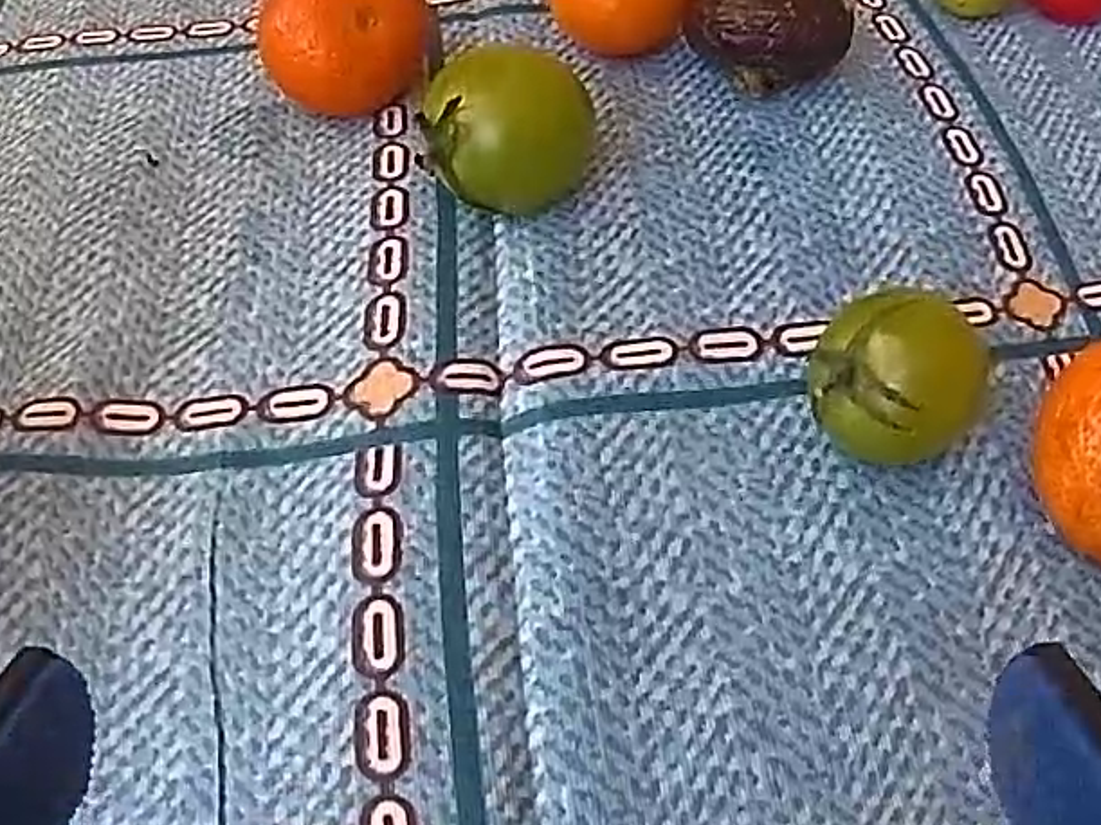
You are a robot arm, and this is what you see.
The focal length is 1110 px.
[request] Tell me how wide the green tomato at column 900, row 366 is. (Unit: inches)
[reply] 1.1
